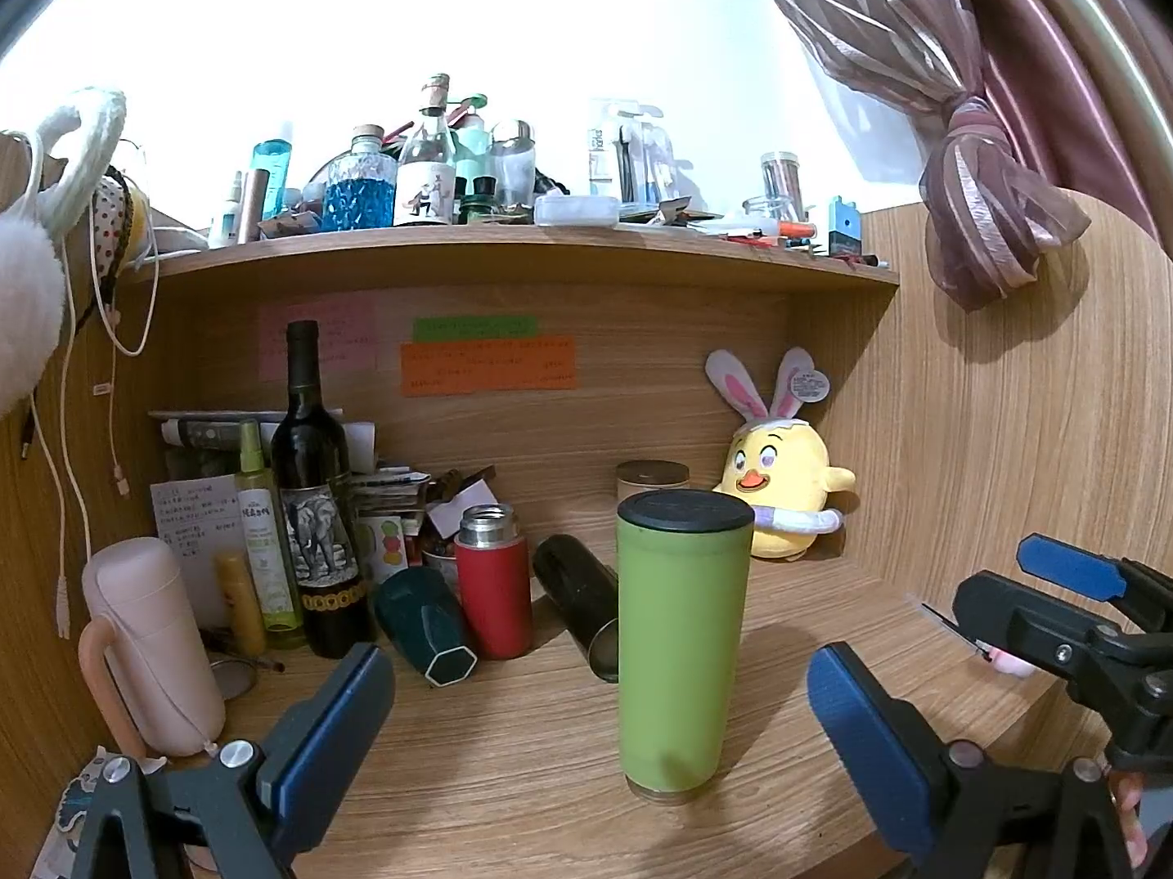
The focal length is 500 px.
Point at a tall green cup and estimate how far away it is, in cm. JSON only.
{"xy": [681, 542], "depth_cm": 20.8}
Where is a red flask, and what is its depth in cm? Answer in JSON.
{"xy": [490, 542], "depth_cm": 38.6}
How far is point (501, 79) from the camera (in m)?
0.463
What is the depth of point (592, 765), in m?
0.296
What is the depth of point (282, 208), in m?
0.363
